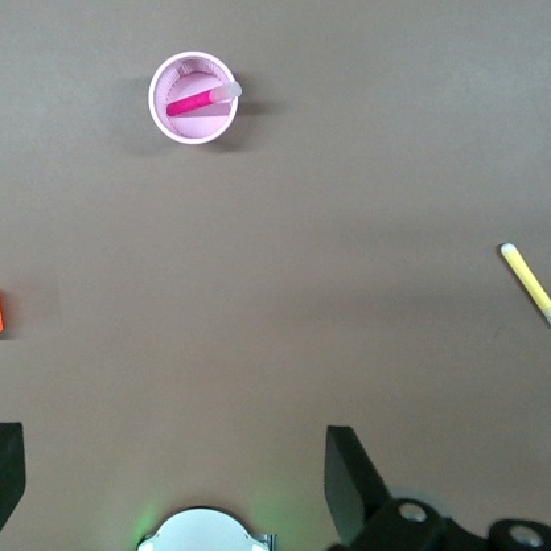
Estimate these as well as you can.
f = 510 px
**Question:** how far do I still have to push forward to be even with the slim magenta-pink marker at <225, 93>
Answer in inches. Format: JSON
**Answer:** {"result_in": 14.2}

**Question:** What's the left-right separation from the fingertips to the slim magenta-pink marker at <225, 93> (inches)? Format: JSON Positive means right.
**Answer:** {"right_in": 1.1}

